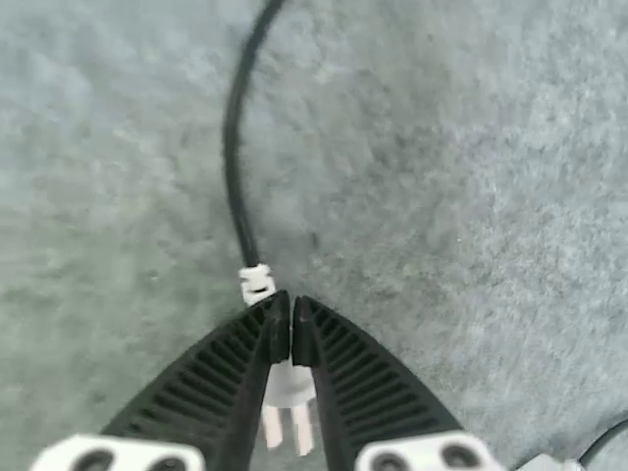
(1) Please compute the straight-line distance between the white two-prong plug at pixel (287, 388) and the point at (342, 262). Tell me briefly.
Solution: Straight line: 4.2 centimeters.
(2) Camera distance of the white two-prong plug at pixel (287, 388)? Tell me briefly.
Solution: Depth: 12.7 centimeters.
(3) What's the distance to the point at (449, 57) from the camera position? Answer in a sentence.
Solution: That's 15.0 centimeters.
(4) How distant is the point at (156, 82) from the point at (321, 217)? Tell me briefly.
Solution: roughly 6.0 centimeters
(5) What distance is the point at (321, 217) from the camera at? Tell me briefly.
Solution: About 13.9 centimeters.
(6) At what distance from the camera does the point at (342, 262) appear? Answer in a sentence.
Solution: It's roughly 14.3 centimeters from the lens.
